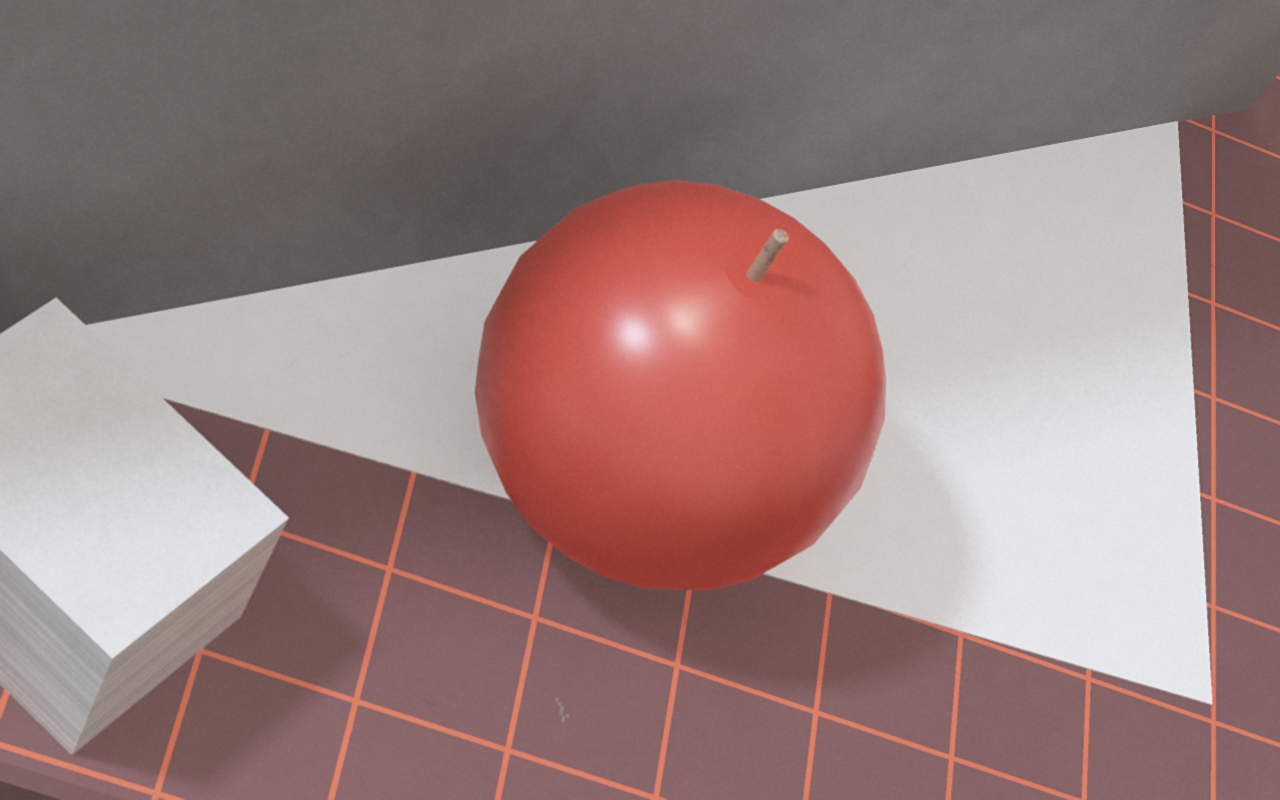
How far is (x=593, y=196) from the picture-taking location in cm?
45.0

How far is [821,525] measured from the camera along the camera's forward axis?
39.5cm

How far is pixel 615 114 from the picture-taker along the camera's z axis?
428mm

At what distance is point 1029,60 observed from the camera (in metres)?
0.483

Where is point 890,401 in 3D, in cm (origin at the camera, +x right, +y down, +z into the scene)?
(4.7, 0.0, 46.4)

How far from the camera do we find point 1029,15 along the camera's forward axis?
1.531ft

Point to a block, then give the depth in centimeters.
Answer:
(109, 530), 35.4 centimeters

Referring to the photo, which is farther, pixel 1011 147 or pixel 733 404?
pixel 1011 147

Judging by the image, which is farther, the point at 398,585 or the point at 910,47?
the point at 910,47

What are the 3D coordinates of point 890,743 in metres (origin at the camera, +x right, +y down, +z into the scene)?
(0.042, 0.058, 0.420)

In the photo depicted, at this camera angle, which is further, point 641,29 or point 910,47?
point 910,47

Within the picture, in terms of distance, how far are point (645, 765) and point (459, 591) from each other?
0.041 m

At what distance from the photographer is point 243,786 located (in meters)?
0.373

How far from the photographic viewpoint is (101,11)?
0.341 m

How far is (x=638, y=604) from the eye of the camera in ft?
1.370

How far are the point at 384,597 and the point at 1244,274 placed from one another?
8.44 inches

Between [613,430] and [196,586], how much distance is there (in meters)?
0.067

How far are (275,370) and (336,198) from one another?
31mm
